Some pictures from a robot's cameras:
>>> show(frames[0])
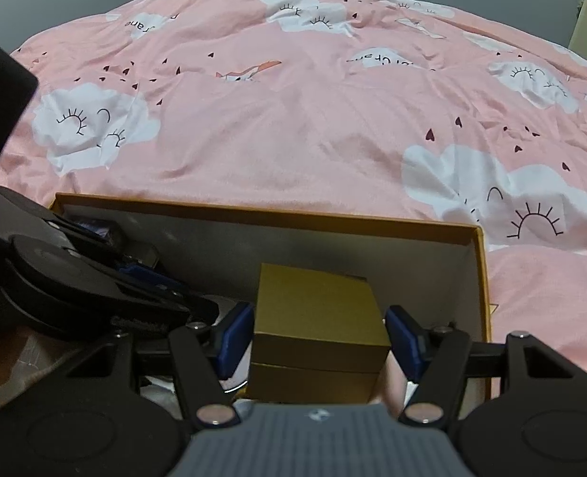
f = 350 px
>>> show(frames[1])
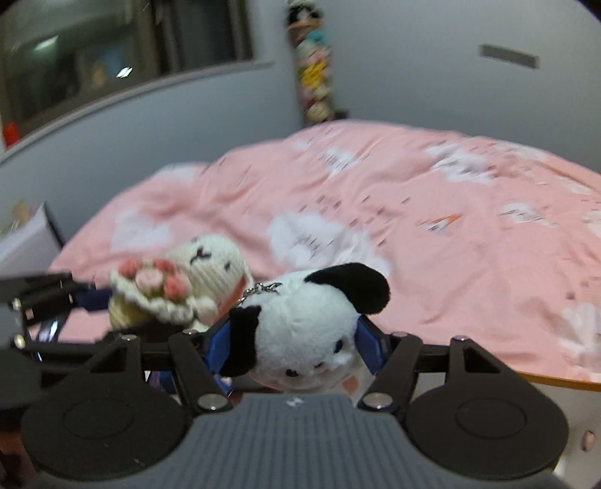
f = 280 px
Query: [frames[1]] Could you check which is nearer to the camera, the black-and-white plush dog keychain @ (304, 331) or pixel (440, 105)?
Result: The black-and-white plush dog keychain @ (304, 331).
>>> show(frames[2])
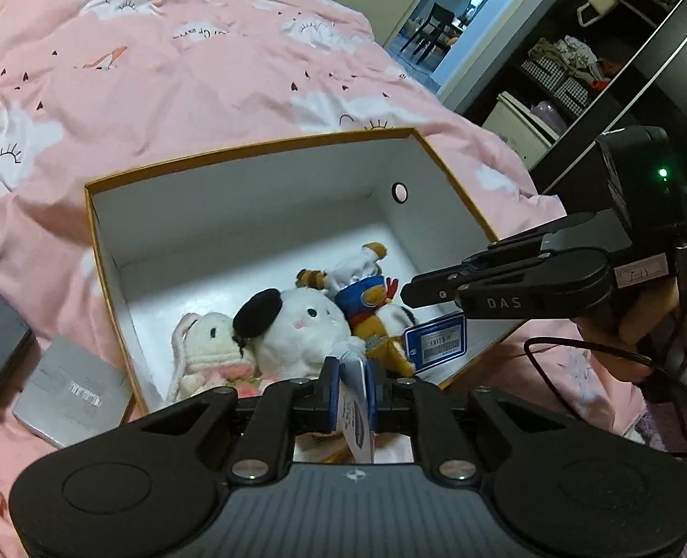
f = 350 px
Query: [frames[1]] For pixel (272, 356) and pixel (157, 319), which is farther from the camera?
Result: Pixel (157, 319) lies farther out.
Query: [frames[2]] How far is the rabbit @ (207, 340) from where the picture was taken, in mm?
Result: The depth is 236 millimetres.
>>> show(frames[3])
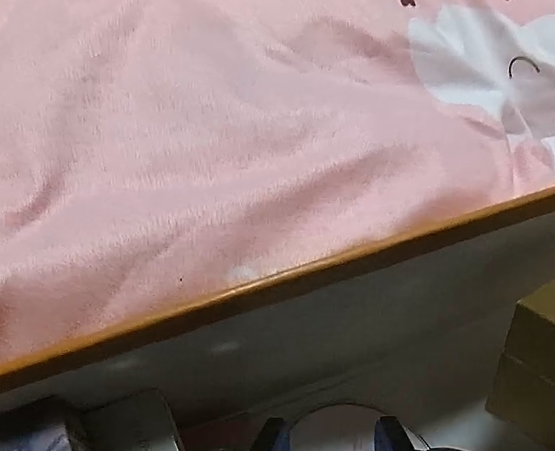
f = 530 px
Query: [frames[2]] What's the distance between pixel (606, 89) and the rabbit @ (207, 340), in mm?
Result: Approximately 2175 millimetres.
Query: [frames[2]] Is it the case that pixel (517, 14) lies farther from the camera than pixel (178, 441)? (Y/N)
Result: Y
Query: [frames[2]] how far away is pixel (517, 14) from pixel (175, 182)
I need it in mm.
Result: Approximately 2334 millimetres.
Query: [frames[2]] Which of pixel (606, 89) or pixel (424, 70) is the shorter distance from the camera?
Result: pixel (606, 89)
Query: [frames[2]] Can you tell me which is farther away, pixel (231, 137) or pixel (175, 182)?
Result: Looks like pixel (231, 137).
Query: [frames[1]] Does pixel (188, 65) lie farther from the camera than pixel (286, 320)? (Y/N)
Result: Y
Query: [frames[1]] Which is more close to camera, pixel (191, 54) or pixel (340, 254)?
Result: Going with pixel (340, 254).
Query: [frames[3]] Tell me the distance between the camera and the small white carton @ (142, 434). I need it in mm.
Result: About 144 millimetres.
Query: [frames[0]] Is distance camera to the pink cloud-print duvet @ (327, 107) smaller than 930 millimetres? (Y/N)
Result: Y
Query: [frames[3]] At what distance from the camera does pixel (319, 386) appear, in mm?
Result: Pixel (319, 386) sits about 212 millimetres away.
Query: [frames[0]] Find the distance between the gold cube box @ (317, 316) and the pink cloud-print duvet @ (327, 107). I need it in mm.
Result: 295 millimetres or so.
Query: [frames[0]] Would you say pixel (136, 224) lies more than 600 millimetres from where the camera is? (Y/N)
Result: N
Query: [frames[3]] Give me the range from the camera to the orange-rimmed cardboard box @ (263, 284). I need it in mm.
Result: About 117 millimetres from the camera.
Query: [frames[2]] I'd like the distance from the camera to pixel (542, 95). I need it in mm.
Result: 1743 millimetres, roughly.
